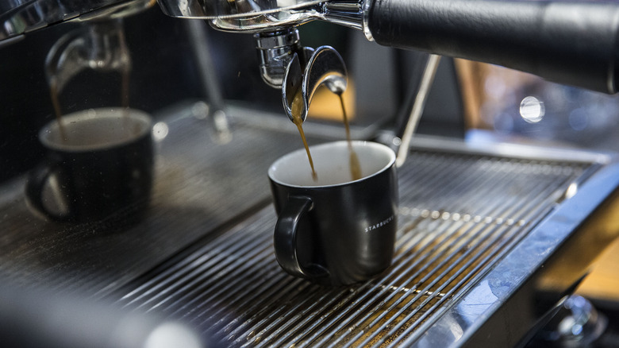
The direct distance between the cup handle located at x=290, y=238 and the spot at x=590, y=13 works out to 179 mm.
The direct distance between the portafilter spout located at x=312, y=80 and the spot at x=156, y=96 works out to 127 mm.
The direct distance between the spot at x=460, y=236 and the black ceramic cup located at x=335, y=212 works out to 105 mm.
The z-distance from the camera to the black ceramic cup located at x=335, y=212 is 509 mm.
